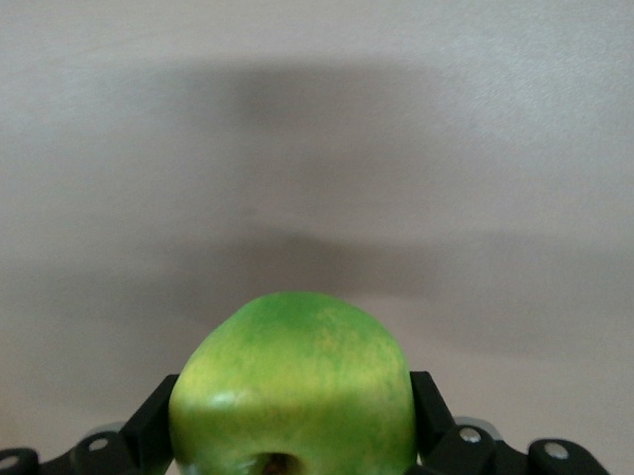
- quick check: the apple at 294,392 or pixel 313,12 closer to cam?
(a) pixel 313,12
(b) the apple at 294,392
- (b)
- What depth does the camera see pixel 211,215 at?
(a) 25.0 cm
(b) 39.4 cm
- (a)
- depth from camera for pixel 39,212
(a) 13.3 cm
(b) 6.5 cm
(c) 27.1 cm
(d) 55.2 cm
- (c)
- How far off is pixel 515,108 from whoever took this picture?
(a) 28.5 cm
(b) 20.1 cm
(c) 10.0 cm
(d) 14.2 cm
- (b)
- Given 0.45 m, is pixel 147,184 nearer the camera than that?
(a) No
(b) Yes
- (b)
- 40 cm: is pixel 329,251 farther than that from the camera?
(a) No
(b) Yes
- (a)
